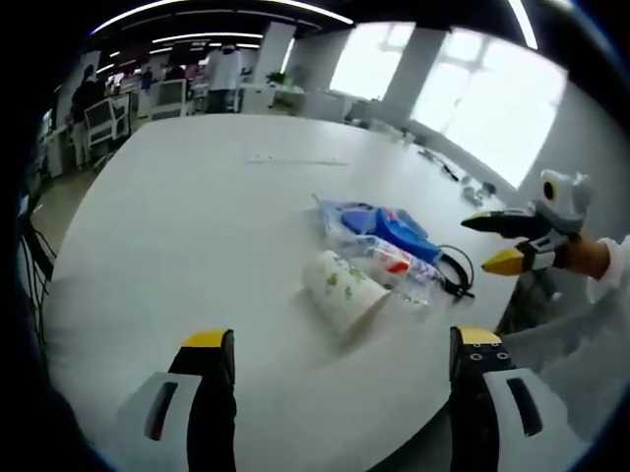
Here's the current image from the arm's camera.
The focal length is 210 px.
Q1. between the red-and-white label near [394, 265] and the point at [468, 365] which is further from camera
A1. The red-and-white label near [394, 265].

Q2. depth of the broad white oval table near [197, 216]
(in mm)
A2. Approximately 272 millimeters.

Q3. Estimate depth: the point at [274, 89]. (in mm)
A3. Approximately 2351 millimeters.

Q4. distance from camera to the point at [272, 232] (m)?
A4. Approximately 0.299 meters.

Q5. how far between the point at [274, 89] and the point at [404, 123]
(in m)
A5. Approximately 1.929 meters.

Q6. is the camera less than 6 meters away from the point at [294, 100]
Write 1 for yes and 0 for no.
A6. 1

